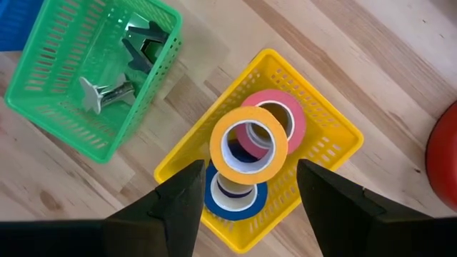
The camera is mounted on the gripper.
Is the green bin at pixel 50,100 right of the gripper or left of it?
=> Left, I think.
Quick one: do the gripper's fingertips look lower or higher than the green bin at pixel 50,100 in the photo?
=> The gripper's fingertips are lower in the photo.
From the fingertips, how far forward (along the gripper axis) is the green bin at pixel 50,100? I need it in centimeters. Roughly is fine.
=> The green bin at pixel 50,100: 14 cm.
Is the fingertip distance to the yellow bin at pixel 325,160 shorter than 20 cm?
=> Yes.
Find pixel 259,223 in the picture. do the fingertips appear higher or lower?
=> The fingertips are higher in the picture.
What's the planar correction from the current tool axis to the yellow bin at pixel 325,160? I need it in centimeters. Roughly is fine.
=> Move 7 cm right and 4 cm down.
